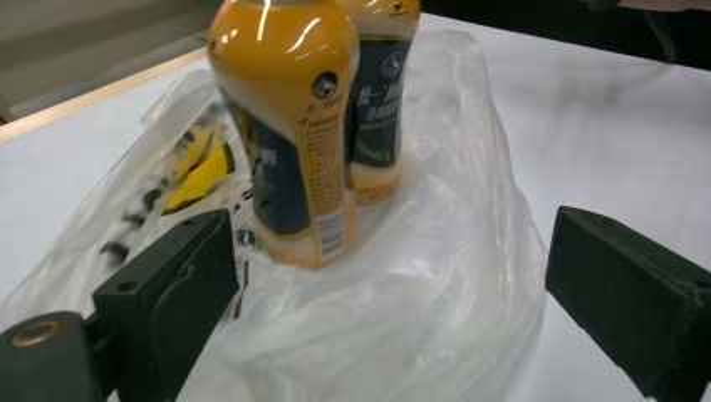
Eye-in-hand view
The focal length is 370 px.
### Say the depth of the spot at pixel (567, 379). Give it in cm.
16.9

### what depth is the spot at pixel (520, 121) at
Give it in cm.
32.5

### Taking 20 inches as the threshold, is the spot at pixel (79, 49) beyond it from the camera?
Yes.

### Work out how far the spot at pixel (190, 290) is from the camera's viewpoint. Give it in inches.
3.0

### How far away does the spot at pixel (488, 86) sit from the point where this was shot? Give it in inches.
14.7

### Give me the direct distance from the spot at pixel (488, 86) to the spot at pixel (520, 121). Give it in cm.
6.7

